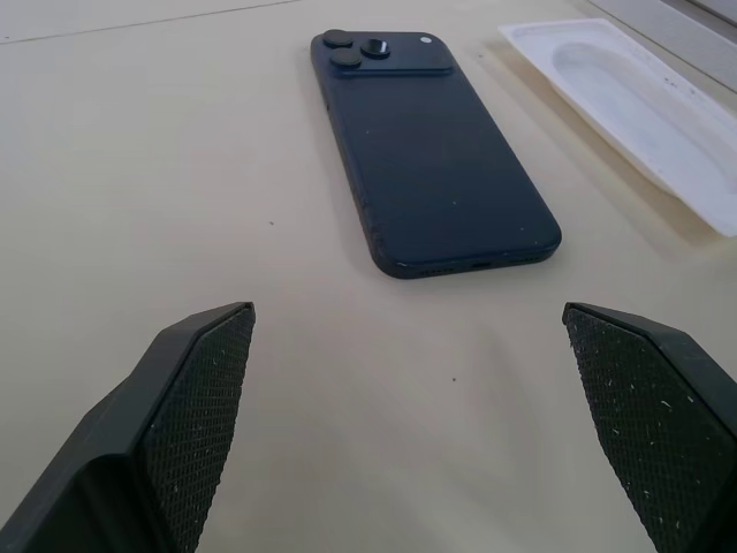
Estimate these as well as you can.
Give me the range from the camera to the point at <639, 112>.
25.2 cm
Looking at this photo, what's the depth of the point at <495, 67>?
26.4 cm
Depth check: which is nearer the camera, the point at <538, 45> or the point at <172, 380>?
the point at <172, 380>
From this vantage point, how far off is the point at <372, 126>?
19.8 cm
Is the point at <681, 356> further back in the scene than the point at <517, 478>? Return a boolean.
false
